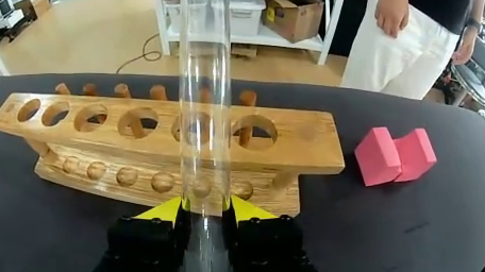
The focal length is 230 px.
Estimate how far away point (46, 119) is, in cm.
11.8
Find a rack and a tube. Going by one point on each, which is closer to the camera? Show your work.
Rack: pixel (267, 38), depth ≈ 138.4 cm
Tube: pixel (203, 39), depth ≈ 8.9 cm
Comparison: 8.9 < 138.4
Closer to the camera: tube
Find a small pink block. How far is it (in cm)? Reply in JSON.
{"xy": [377, 153], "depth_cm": 15.5}
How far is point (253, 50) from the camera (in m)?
1.502
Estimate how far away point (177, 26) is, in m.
1.400
